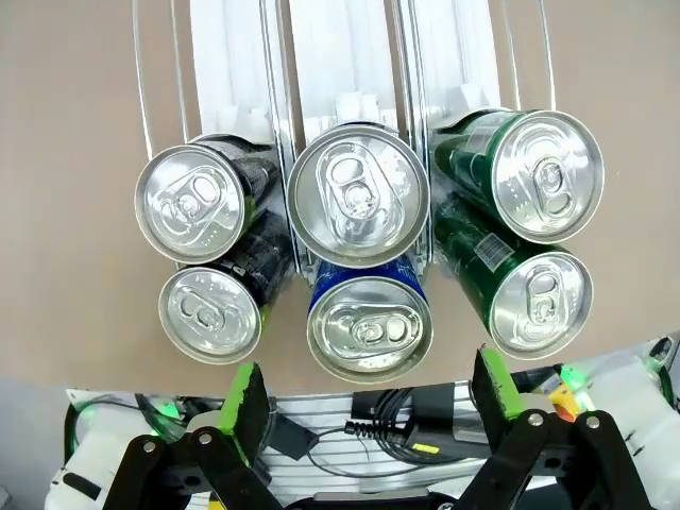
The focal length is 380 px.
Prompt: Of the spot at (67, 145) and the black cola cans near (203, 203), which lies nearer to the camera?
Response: black cola cans near (203, 203)

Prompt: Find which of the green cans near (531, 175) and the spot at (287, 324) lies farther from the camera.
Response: spot at (287, 324)

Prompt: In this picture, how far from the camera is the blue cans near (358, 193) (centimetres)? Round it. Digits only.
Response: 13

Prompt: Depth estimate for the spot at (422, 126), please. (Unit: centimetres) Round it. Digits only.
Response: 25

